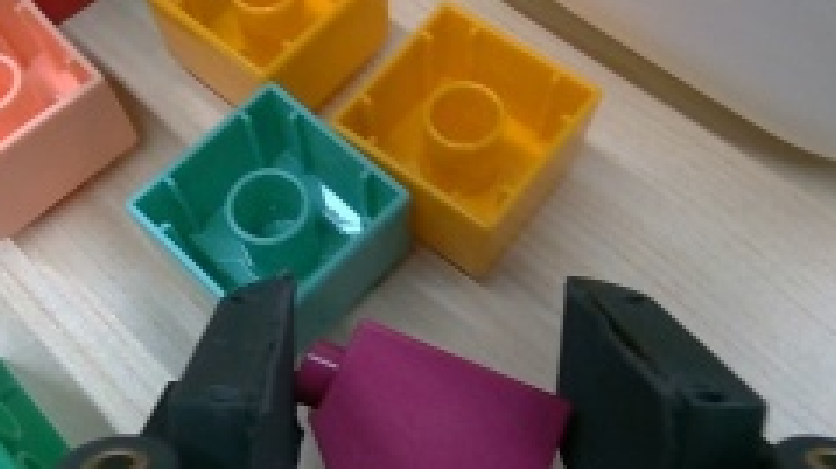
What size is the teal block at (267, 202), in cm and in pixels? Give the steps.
Real span ≈ 3.5 cm
Endpoints: (202, 141), (362, 292)
Apparent span = √((362 − 202)² + (292 − 141)²) = 220 px
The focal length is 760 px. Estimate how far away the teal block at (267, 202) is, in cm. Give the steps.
Distance from the camera = focal length × real span ÷ apparent span = 760 × 3.5 ÷ 220 = 12.1 cm
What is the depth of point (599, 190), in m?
0.139
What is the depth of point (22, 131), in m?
0.122
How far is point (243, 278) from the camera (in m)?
0.130
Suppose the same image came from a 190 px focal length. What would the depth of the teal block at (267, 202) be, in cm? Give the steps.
Distance from the camera = focal length × real span ÷ apparent span = 190 × 3.5 ÷ 220 = 3.0 cm
